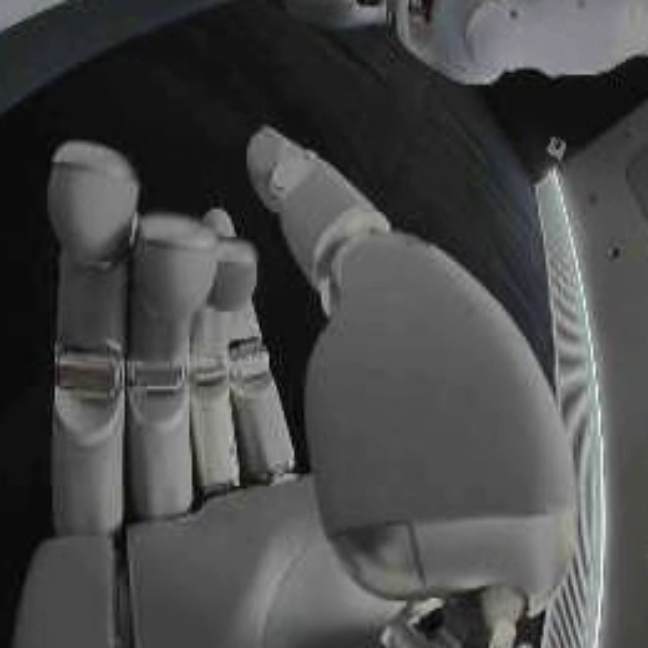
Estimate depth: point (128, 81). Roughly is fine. 25 inches, roughly.
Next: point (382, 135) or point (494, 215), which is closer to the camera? The nearer one is point (382, 135).
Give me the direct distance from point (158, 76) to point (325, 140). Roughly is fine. Close to 21 inches.
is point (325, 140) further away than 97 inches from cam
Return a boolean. False
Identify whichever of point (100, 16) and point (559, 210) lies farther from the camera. Point (559, 210) is the more distant one.
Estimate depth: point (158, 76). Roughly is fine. The depth is 27 inches.
